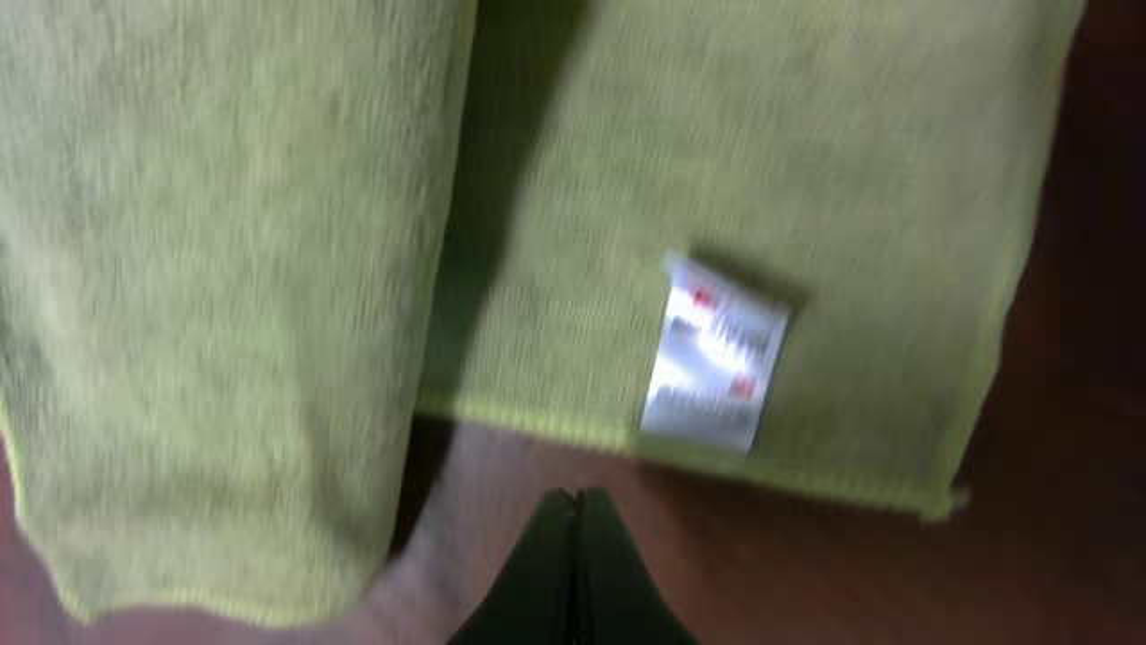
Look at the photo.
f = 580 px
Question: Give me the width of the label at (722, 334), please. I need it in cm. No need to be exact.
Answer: Approximately 2 centimetres.

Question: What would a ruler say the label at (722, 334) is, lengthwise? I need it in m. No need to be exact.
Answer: Approximately 0.03 metres.

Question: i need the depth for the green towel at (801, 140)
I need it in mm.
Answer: Approximately 103 millimetres.

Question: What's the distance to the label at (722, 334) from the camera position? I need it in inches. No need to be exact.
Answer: Approximately 4 inches.

